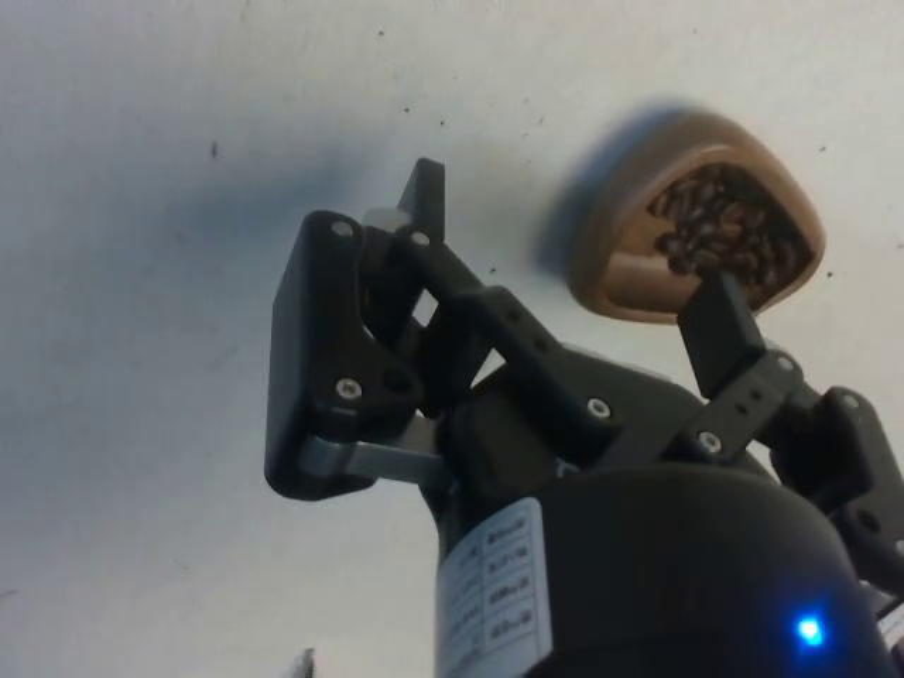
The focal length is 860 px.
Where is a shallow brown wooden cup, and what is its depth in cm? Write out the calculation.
Pixel: (698, 201)
Edge pixels: (618, 317), (776, 158)
Span in pixels = sqrt((776 - 618)**2 + (317 - 158)**2) = 224 px
Real span ~ 7.1 cm
Depth = focal length * real span / span in pixels = 860 * 7.1 / 224 = 27.3 cm
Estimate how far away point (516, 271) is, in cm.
30.8
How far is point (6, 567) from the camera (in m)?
0.367
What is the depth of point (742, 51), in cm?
26.5
